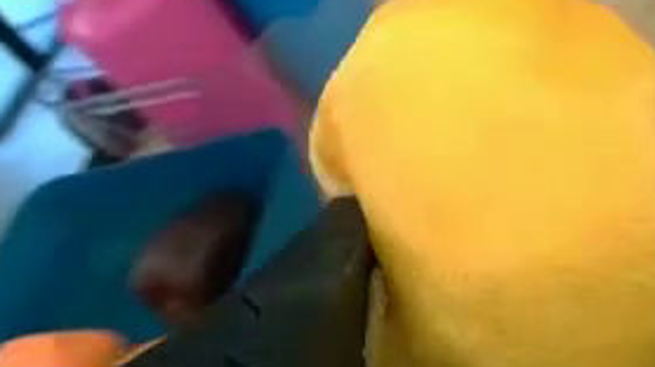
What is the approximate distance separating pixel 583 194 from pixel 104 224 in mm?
418

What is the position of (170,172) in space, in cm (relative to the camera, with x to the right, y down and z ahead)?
(-8.2, -0.7, 42.6)

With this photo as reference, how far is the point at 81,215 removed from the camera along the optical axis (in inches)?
18.47

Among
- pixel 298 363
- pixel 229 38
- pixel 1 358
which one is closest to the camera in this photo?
pixel 298 363

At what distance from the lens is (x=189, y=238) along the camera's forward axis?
15.89 inches

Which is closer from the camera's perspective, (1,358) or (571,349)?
(571,349)

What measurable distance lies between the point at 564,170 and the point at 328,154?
0.033 meters

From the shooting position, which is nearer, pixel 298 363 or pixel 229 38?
pixel 298 363

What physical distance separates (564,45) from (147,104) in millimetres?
358

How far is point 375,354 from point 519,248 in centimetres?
2.5

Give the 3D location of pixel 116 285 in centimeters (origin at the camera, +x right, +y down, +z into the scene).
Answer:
(-12.1, 5.8, 47.8)

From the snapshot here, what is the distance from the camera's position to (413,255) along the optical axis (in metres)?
0.091

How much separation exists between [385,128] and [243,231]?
1.073 feet

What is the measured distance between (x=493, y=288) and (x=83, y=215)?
41.5cm

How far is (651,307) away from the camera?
82mm

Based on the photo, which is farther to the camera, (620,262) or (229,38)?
(229,38)

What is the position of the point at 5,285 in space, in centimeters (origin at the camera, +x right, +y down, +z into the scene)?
(-18.3, 5.7, 47.9)

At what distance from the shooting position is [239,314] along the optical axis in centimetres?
7.4

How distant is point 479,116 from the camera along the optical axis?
9.0 cm

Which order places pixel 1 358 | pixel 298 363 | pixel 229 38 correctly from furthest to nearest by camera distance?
pixel 229 38 > pixel 1 358 > pixel 298 363

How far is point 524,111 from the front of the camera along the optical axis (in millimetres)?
88

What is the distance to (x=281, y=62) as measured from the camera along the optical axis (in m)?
0.469

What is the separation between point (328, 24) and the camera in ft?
1.561
